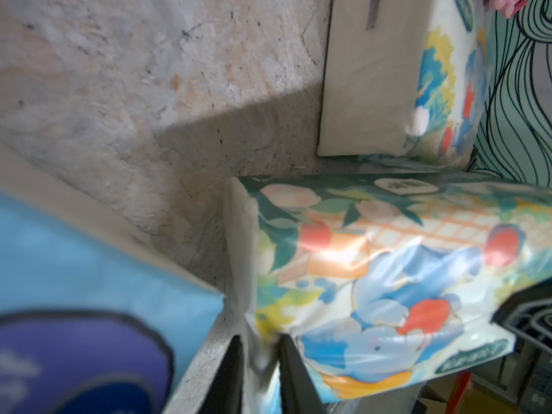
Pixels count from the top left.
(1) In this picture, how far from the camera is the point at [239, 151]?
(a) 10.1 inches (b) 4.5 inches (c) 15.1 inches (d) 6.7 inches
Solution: (b)
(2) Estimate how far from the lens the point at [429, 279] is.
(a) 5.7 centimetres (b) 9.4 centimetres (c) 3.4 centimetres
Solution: (b)
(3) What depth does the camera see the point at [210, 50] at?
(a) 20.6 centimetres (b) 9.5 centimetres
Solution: (b)
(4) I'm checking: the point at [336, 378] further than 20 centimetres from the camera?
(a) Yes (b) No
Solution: (b)
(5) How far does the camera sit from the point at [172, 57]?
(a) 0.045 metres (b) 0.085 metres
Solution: (b)
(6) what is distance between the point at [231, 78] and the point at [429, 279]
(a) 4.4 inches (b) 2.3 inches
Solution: (a)
